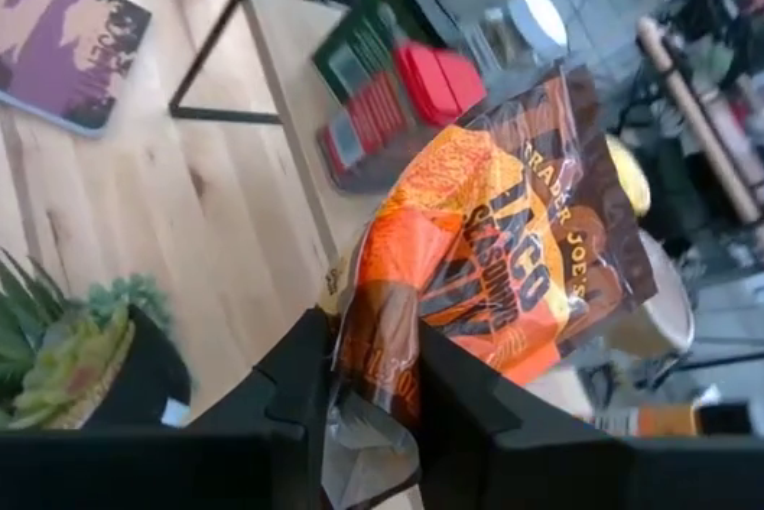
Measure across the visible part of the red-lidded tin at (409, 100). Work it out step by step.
Actual size: about 9.7 cm
Edge pixels: (332, 177), (458, 54)
Size in the image = sqrt((458 - 332)^2 + (177 - 54)^2) = 176 px
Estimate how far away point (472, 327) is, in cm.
11.5
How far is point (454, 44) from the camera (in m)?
0.27
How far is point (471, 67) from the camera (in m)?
0.26
